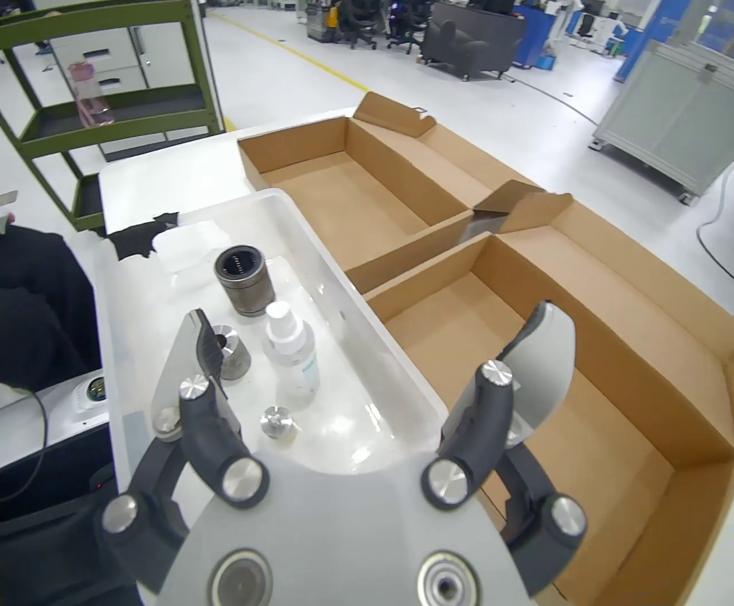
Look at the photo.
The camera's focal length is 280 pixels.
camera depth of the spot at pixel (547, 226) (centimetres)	43
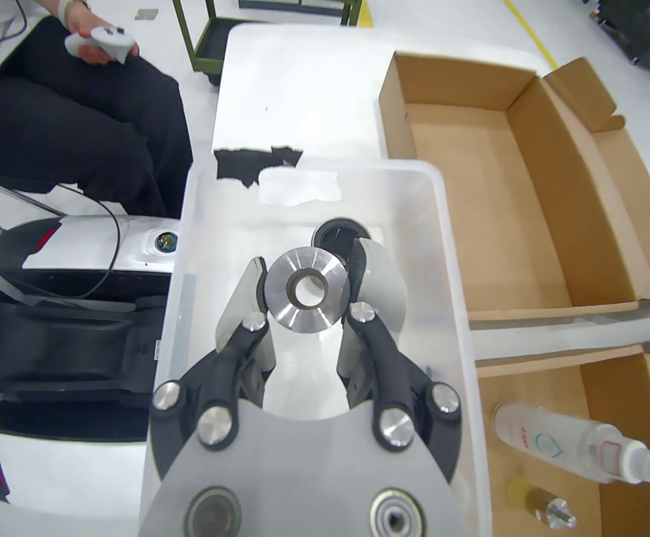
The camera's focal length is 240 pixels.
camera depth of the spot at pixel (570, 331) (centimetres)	25
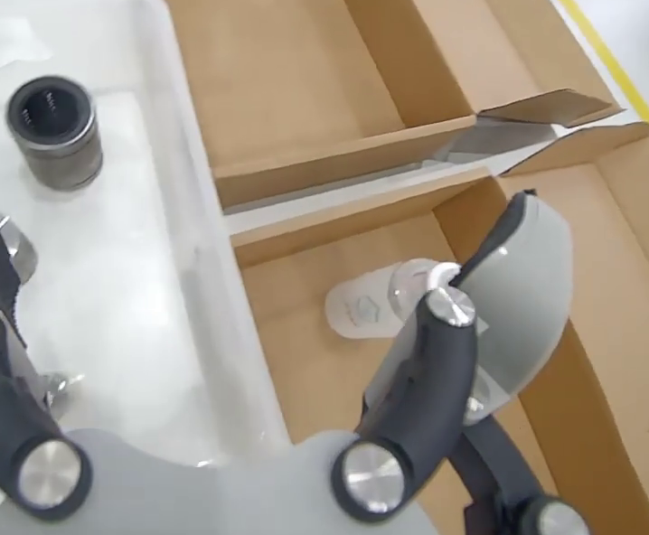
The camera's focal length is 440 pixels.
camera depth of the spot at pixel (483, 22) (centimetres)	45
